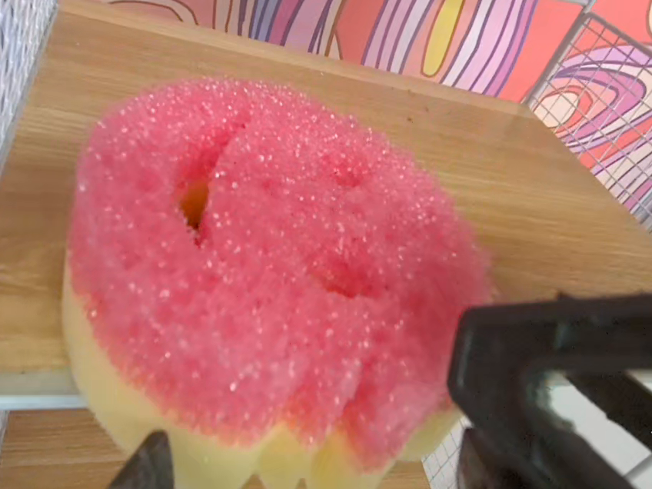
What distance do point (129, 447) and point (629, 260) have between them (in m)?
0.226

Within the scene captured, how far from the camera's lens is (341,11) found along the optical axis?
49.1 centimetres

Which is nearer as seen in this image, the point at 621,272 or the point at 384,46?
the point at 621,272

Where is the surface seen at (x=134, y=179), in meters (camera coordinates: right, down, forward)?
(-0.043, -0.014, 0.113)

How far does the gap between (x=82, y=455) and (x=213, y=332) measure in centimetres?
28.8

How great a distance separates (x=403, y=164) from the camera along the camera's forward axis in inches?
5.98

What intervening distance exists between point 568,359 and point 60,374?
0.101 m

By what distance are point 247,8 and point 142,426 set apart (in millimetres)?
442

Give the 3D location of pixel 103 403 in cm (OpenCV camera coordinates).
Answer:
(-4.2, 2.7, 10.1)

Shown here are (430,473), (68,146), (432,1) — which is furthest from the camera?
(432,1)

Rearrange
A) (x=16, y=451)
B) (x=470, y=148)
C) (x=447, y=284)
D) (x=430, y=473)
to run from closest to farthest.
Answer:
(x=447, y=284), (x=470, y=148), (x=16, y=451), (x=430, y=473)

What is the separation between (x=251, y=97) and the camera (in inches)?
5.61

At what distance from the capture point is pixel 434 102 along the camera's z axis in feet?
0.963

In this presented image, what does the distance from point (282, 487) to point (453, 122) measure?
0.221 meters

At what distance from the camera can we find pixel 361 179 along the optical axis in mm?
139

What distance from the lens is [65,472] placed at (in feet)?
1.062

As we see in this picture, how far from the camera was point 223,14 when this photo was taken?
1.526 ft

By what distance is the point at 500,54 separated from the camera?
1.869ft

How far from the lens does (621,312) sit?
0.076m

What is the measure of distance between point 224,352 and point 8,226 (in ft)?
0.261

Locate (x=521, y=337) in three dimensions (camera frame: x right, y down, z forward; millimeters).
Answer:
(31, 13, 86)

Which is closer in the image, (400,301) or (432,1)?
(400,301)

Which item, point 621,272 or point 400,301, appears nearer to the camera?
point 400,301
